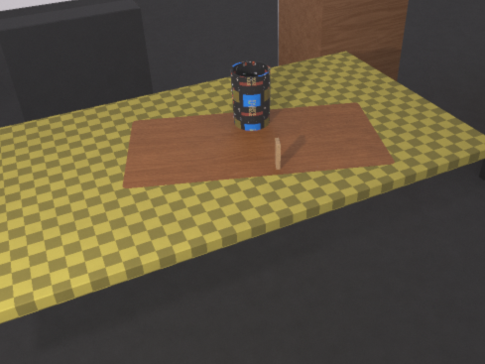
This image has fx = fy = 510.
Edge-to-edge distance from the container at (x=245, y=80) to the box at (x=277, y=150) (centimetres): 14.9
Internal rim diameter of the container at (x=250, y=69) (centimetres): 9.0
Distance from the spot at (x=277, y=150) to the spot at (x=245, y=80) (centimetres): 20.5
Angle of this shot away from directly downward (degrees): 53
